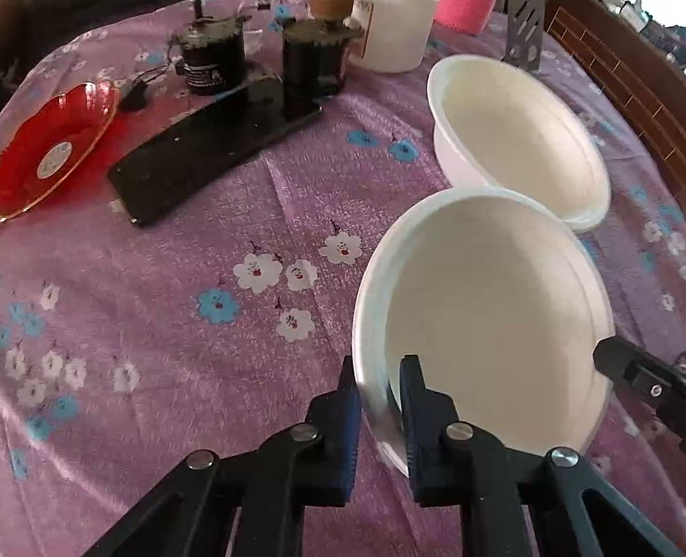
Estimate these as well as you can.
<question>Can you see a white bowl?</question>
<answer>Yes.</answer>
